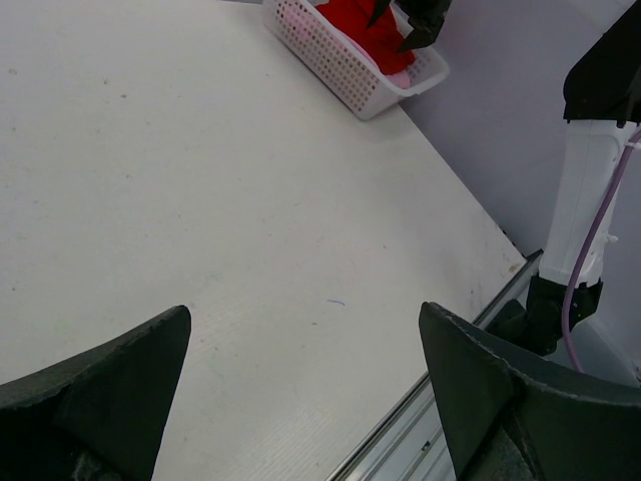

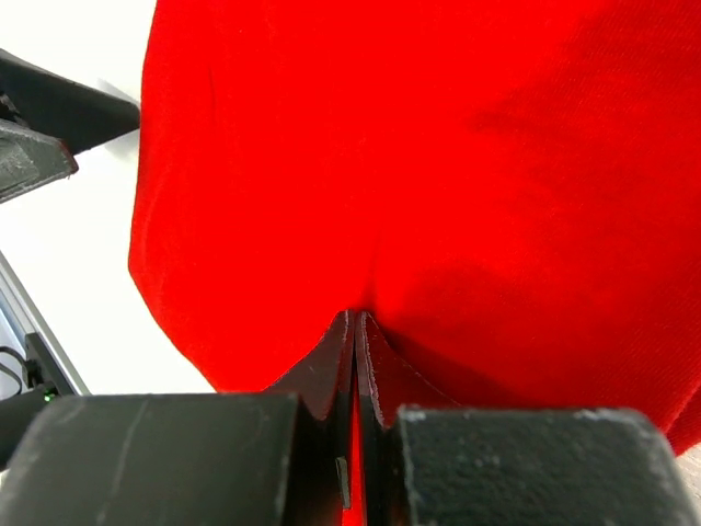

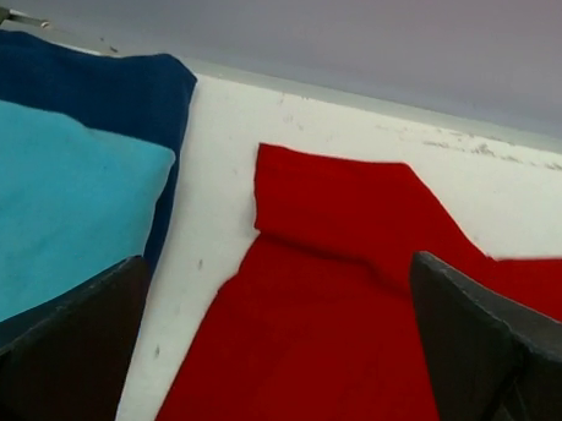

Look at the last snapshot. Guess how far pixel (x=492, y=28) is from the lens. Maybe 32.6 cm.
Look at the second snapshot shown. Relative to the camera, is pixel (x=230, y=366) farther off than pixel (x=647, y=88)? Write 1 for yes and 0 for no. 1
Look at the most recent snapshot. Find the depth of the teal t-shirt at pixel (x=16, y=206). Around 27.4 cm.
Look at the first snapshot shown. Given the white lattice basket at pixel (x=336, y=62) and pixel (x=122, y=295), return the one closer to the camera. Pixel (x=122, y=295) is nearer.
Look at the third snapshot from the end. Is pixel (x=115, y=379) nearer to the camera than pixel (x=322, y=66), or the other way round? pixel (x=115, y=379)
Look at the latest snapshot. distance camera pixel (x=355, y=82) It's about 40.3 cm away.
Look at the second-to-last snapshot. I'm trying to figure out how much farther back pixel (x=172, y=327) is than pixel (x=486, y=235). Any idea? My estimate is 9.1 cm.
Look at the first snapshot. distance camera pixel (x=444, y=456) That's 43.5 cm.
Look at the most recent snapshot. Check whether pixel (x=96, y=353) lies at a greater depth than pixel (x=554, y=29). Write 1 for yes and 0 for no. 0
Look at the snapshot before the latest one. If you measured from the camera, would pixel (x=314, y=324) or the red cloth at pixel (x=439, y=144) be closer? The red cloth at pixel (x=439, y=144) is closer to the camera.
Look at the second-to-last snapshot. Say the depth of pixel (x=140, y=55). Estimated at 22.8 cm.
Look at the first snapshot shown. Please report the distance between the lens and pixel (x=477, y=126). Close to 78.8 cm.
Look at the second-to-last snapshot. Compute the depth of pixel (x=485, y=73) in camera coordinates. Roughly 10.6 cm.
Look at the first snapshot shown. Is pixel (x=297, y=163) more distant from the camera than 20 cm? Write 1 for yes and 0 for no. 1
